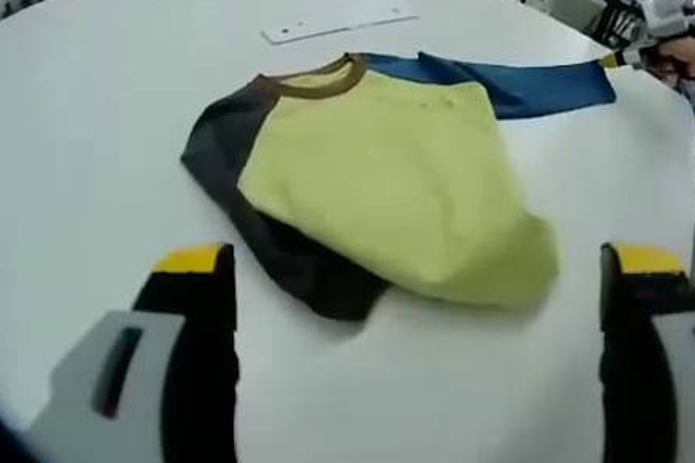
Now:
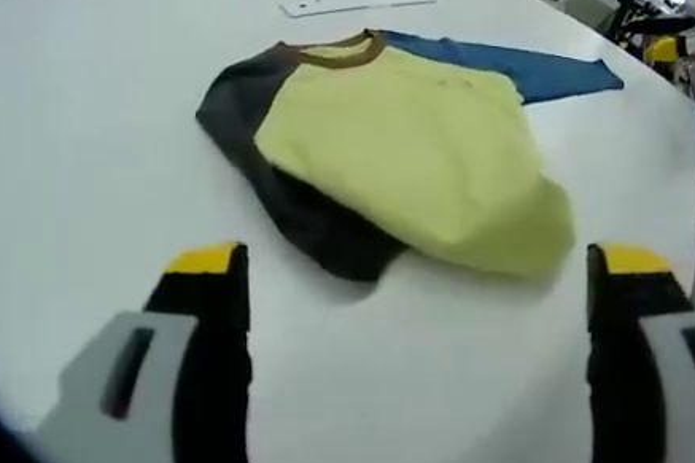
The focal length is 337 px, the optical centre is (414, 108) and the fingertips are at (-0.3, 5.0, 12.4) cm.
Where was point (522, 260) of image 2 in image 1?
[508, 293]
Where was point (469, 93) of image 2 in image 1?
[450, 115]
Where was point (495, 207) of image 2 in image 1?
[479, 243]
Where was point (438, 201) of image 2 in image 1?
[421, 237]
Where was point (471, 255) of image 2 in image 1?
[457, 291]
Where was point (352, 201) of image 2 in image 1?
[337, 242]
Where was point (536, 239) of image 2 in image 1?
[522, 272]
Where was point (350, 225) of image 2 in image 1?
[337, 268]
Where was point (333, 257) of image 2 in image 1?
[321, 299]
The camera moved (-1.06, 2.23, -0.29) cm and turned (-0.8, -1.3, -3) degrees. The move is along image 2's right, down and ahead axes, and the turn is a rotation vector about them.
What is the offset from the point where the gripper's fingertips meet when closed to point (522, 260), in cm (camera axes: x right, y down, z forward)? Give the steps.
Same point in image 1: (508, 293)
Lens distortion: too large to triangulate
Depth ≈ 18.9 cm
Right of the camera ≈ 6.8 cm
Down from the camera ≈ 9.6 cm
Offset = (right, down, depth) − fingertips = (6.8, 9.6, 18.9) − (-0.3, 5.0, 12.4) = (7.1, 4.6, 6.5) cm
Between the fingers? no
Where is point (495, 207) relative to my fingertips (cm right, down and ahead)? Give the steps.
Same point in image 1: (479, 243)
Lens distortion: too large to triangulate
Depth ≈ 19.5 cm
Right of the camera ≈ 4.9 cm
Down from the camera ≈ 6.1 cm
Offset = (right, down, depth) − fingertips = (4.9, 6.1, 19.5) − (-0.3, 5.0, 12.4) = (5.2, 1.1, 7.1) cm
Between the fingers? no
